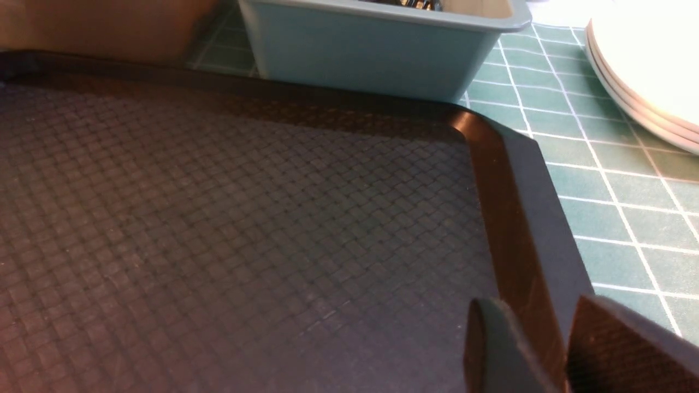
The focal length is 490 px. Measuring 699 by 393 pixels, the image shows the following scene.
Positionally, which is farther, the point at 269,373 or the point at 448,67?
the point at 448,67

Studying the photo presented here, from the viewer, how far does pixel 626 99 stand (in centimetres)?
41.1

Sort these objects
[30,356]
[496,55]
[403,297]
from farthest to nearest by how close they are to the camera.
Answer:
1. [496,55]
2. [403,297]
3. [30,356]

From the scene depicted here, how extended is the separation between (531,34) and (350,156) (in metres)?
0.33

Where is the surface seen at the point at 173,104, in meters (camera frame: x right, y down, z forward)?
(-0.142, -0.077, 0.378)

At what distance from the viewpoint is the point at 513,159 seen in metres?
0.33

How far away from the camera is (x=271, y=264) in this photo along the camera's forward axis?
0.904ft

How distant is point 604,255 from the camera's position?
1.044 ft

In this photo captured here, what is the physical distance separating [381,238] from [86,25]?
282mm

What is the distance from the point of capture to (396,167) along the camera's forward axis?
35.4cm

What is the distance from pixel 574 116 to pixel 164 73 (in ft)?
1.15

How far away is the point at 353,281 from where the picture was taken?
0.898 feet

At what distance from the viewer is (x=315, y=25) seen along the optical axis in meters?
0.35

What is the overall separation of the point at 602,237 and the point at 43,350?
0.33 m

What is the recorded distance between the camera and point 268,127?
1.215 ft

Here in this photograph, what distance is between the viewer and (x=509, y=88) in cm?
46.6

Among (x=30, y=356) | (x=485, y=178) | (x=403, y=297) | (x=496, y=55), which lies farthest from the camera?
(x=496, y=55)

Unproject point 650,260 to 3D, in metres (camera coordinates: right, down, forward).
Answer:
(0.186, 0.035, 0.319)

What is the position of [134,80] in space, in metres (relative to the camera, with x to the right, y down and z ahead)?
(-0.178, -0.099, 0.393)

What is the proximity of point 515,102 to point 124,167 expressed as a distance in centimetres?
32.6

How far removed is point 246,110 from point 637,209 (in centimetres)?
29.8

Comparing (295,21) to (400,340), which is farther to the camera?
(295,21)

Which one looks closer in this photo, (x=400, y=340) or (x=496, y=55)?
(x=400, y=340)
